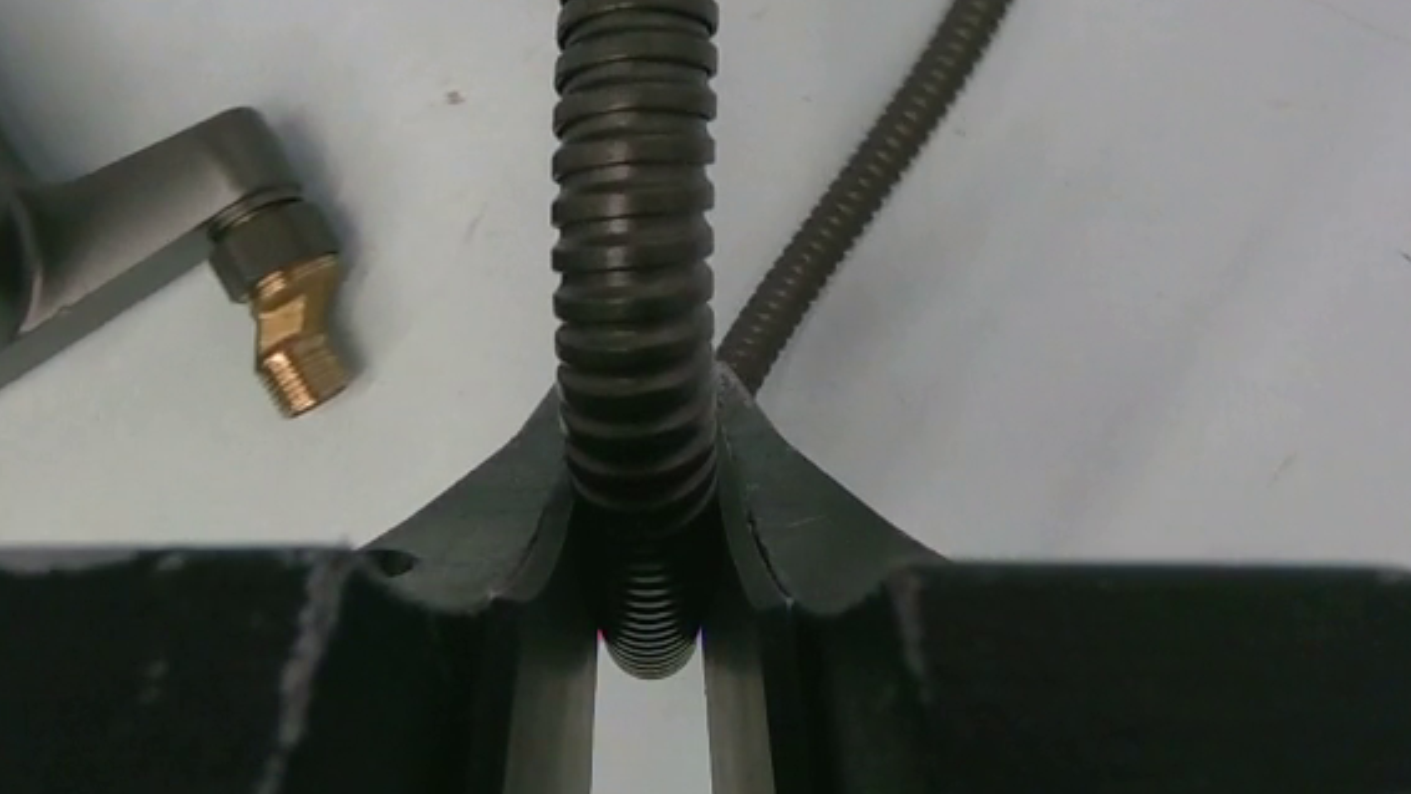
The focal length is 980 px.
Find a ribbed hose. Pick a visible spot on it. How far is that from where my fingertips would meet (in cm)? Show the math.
Where the fingertips would meet: at (650, 378), depth: about 14.9 cm
Ribbed hose: at (638, 18), depth: about 8.6 cm
Ahead = object depth - fingertip depth = 8.6 - 14.9 = -6.3 cm
Right of the fingertips: about -0.1 cm
Down from the fingertips: about -3.9 cm
Distance = sqrt(ahead^2 + right^2 + down^2) = sqrt((-6.3)^2 + (-0.1)^2 + (-3.9)^2) = 7.4 cm
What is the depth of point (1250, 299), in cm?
23.4
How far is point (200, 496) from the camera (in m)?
0.263
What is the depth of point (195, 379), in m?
0.267
